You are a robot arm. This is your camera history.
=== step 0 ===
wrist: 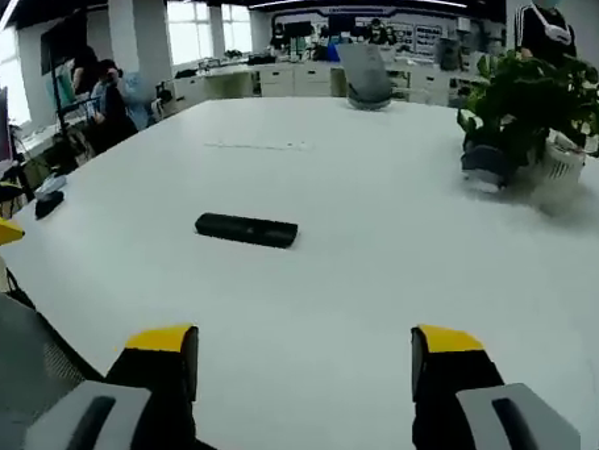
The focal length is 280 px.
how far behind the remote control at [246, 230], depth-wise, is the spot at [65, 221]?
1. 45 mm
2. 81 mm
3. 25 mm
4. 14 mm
2
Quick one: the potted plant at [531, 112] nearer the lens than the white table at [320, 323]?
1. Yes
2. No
2
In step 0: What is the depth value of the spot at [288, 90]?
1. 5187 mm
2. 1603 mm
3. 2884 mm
3
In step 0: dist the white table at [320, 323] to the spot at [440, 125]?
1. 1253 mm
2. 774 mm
2
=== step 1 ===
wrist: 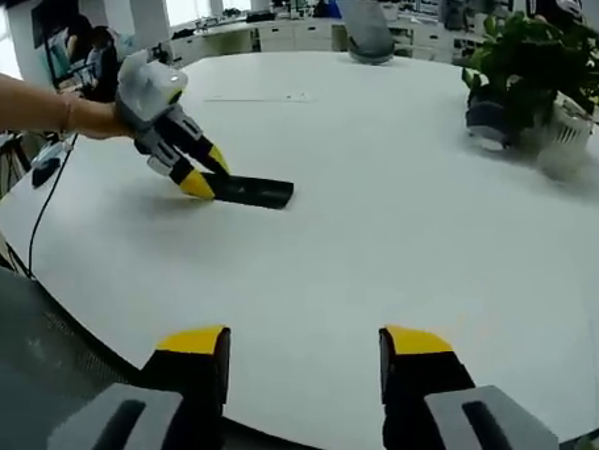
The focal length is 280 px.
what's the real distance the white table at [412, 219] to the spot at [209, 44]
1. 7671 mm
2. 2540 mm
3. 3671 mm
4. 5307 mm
3
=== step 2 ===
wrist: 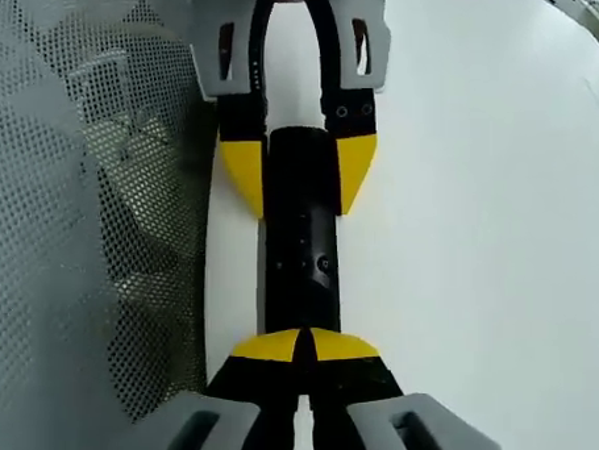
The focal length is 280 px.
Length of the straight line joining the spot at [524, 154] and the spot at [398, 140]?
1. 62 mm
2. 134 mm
2
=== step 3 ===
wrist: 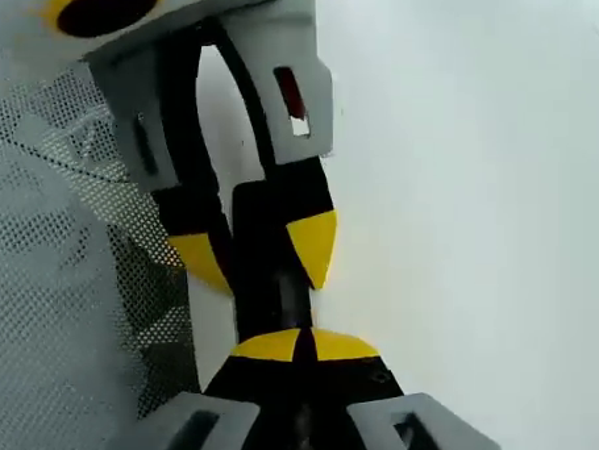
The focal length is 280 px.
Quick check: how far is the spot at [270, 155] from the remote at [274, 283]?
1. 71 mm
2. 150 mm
1
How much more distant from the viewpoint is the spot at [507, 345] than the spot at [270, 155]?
23 mm
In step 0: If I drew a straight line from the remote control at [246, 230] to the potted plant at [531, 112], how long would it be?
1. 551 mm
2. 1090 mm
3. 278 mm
1
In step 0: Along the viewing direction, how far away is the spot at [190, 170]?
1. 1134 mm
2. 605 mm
2
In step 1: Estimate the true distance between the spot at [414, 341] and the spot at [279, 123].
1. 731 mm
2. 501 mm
2
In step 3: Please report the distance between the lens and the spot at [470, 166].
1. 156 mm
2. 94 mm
1
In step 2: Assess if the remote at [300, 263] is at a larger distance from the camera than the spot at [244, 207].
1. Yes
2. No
2
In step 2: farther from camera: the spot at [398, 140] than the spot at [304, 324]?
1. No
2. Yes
2
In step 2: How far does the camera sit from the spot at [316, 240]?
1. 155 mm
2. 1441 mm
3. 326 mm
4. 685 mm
1
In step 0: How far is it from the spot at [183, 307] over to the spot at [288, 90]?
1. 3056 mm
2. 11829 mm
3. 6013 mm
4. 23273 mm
1
